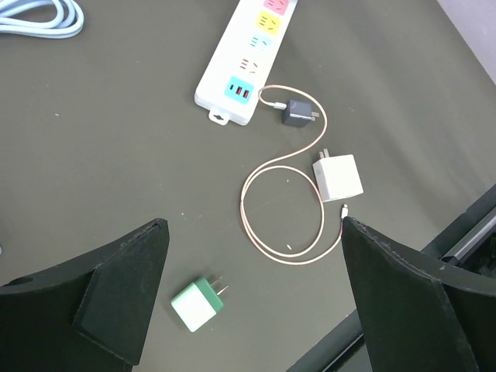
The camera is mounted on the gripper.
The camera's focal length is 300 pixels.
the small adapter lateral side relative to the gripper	Right.
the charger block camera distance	0.41 m.
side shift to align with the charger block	Right: 0.12 m.
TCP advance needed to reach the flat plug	0.03 m.
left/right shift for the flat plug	Left: 0.06 m.
